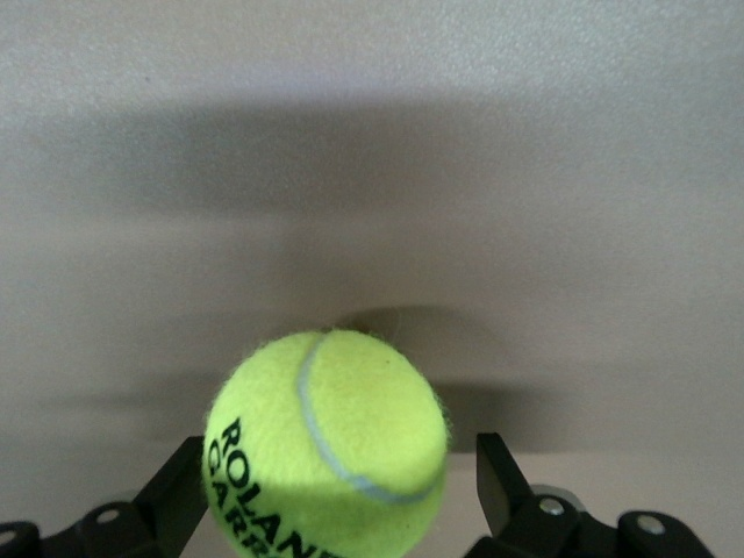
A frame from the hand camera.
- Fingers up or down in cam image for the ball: up
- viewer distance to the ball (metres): 0.10
